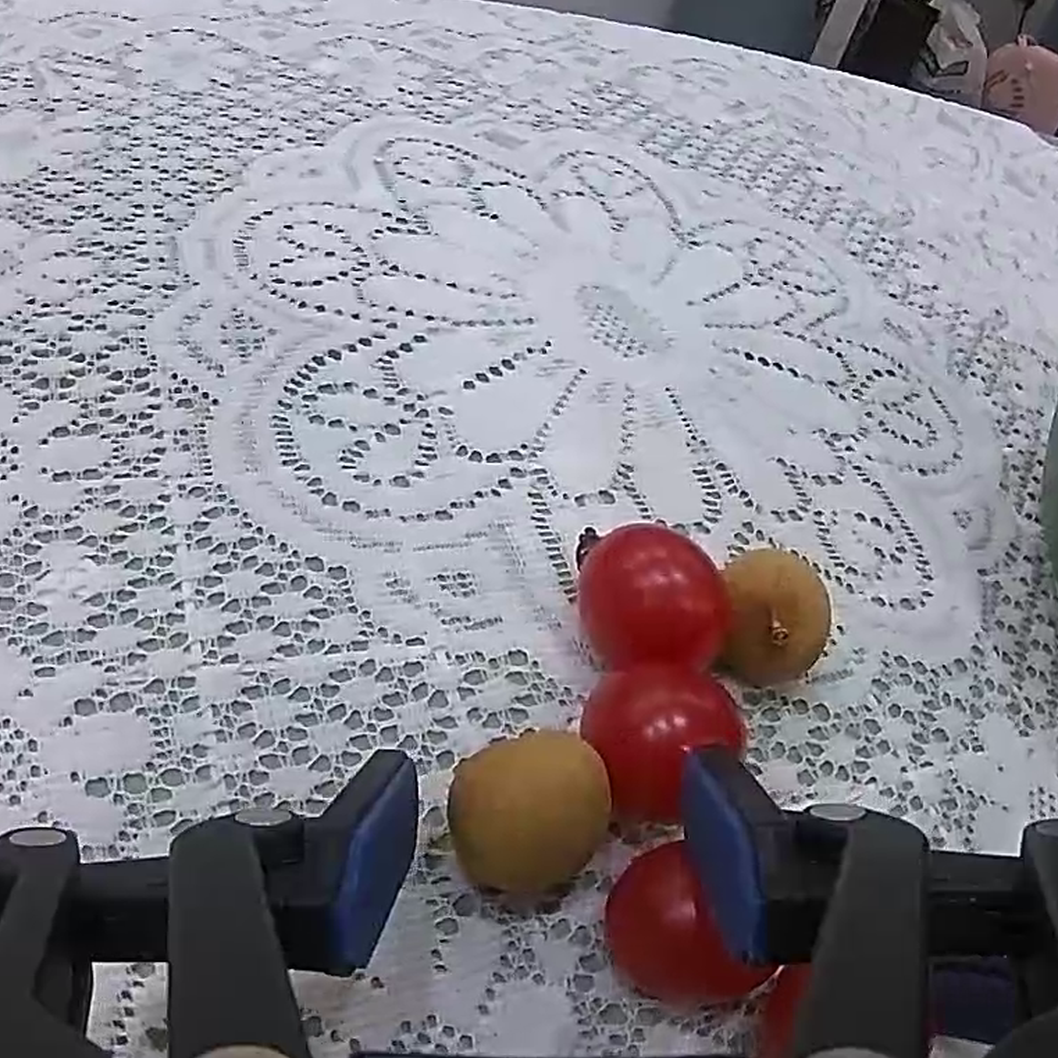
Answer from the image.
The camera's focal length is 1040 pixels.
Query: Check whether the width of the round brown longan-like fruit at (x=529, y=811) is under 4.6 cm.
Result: Yes
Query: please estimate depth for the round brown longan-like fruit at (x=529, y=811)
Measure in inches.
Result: Roughly 6.3 in
